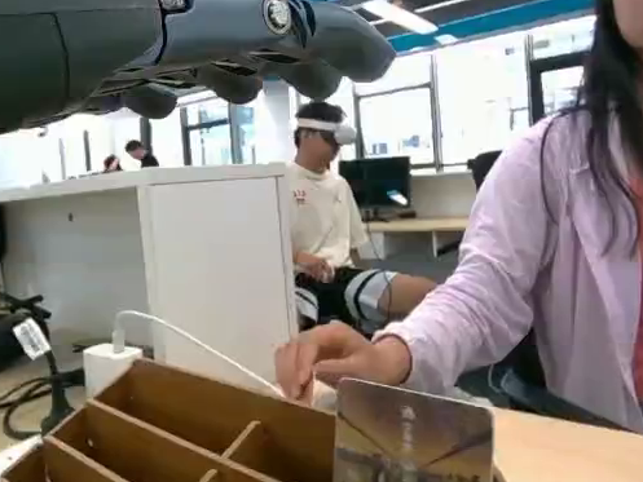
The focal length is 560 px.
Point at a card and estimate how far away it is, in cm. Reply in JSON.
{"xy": [413, 455], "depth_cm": 17.6}
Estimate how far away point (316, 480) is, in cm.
21.1
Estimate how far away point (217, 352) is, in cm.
56.1
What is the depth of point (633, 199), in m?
0.590
